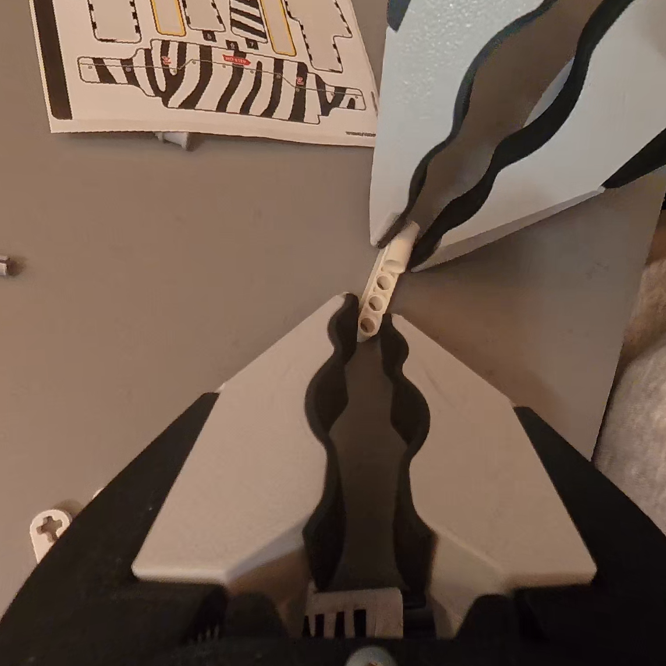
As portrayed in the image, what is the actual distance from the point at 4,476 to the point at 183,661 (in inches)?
3.43

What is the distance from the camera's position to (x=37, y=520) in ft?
0.36

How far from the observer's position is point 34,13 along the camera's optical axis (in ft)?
0.48

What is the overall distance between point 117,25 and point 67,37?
1.5 cm

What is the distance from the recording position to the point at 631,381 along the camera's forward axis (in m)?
0.17

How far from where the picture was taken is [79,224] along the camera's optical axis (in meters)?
0.14

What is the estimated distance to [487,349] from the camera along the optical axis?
16.5 cm

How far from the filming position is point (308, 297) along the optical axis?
15.0 centimetres

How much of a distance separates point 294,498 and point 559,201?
0.325ft

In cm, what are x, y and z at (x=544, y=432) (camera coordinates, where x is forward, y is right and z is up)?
(8.3, 4.0, -1.9)

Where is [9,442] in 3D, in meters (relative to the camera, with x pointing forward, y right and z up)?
(0.118, -0.075, -0.027)

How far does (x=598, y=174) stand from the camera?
0.363 ft

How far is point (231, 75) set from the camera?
0.16 meters

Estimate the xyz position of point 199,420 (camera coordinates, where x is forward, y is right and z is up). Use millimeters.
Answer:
(92, -25, -17)

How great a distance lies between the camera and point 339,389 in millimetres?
104
